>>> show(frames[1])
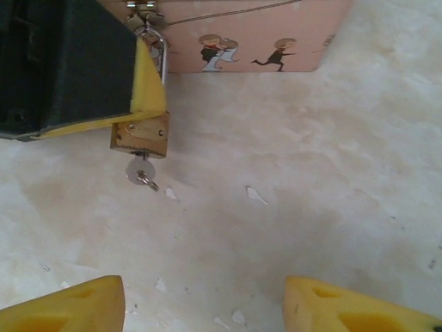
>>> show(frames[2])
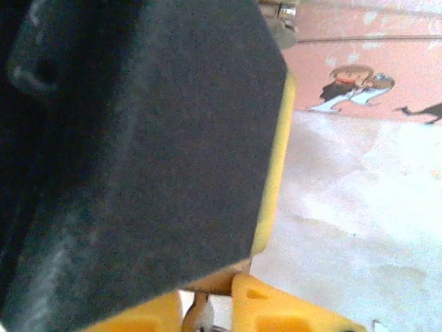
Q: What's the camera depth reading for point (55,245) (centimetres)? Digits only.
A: 3.3
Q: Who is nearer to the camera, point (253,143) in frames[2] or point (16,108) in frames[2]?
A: point (16,108) in frames[2]
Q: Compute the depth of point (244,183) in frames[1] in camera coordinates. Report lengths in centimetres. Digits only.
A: 21.8
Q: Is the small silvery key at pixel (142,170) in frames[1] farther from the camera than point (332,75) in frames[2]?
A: Yes.
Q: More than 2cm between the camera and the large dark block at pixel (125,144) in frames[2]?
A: Yes.
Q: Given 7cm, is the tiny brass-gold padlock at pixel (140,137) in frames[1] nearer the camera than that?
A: No.
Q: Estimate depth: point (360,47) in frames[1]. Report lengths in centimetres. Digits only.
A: 25.9
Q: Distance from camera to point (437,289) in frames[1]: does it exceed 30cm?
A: No.
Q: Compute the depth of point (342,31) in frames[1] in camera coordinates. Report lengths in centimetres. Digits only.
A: 26.3
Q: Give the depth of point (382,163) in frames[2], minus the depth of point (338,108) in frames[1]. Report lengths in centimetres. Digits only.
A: -8.7
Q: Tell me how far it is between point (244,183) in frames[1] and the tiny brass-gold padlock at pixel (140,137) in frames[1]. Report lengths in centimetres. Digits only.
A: 7.7
